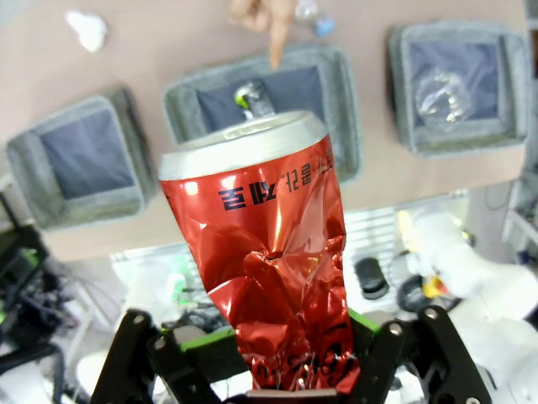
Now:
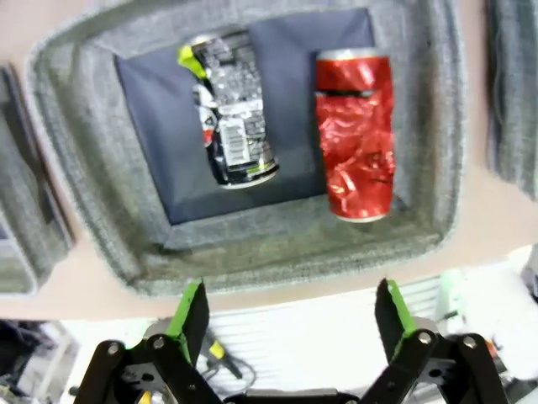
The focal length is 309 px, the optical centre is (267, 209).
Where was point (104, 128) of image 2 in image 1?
[189, 124]
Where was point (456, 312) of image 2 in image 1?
[410, 251]
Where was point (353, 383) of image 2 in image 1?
hidden
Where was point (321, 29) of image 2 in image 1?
[294, 78]
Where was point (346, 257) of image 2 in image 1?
hidden
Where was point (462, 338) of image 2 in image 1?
on the gripper
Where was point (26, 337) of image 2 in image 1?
[49, 317]
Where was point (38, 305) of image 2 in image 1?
[117, 240]
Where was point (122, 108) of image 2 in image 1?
[199, 115]
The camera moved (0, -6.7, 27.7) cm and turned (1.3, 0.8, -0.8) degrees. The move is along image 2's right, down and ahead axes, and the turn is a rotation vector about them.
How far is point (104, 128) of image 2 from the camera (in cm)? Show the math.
In image 1: (189, 124)
Lens distortion: too large to triangulate
Depth by eye: about 23.1 cm
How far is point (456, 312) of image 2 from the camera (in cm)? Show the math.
In image 1: (410, 251)
Lens distortion: too large to triangulate
Depth by eye: about 51.2 cm
